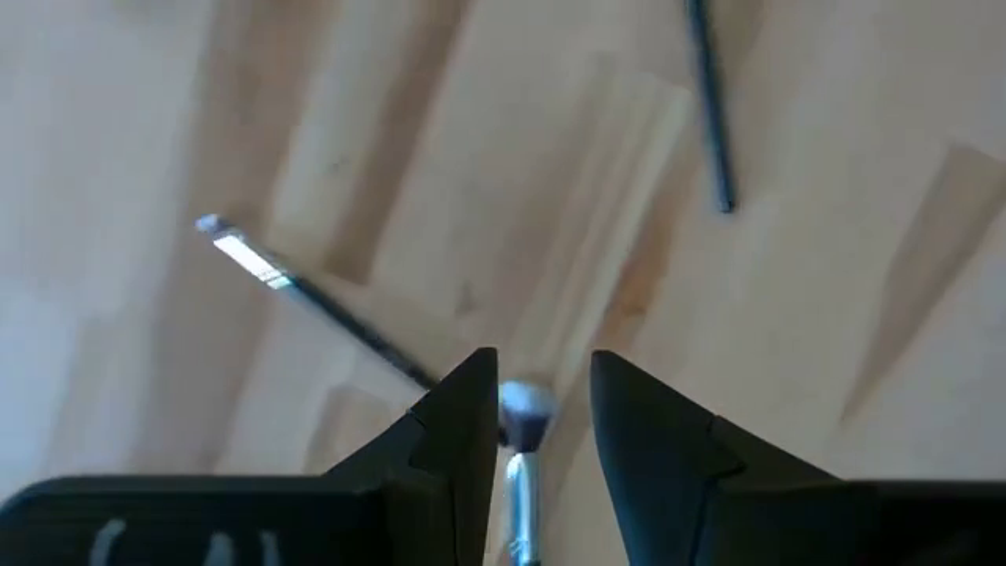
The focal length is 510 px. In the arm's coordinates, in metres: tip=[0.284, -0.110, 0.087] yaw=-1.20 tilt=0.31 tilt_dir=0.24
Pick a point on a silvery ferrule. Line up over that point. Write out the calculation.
Silvery ferrule: at (522, 456)
Going straight down, the gripper lands at: (525, 330)
Offset right in the image ≈ -0.002 m
Offset up in the image ≈ -0.051 m
Image right, in the arm's axes = (cos(yaw), sin(yaw)) = (cos(-1.20), sin(-1.20)) = (0.362, -0.932)
Image up, in the arm's axes = (-sin(yaw), cos(yaw)) = (0.932, 0.362)
Move = offset right × image right + offset up × image up = -0.002 × (0.362, -0.932) + (-0.051) × (0.932, 0.362) = (-0.048, -0.017) m
New position = tip + move = (0.284, -0.110) + (-0.048, -0.017) = (0.236, -0.127) m
Length of the move = √((-0.048)² + (-0.017)²) = 0.051 m
Already lined up (within 0.02 m)? 0.051 ≥ 0.02, so no
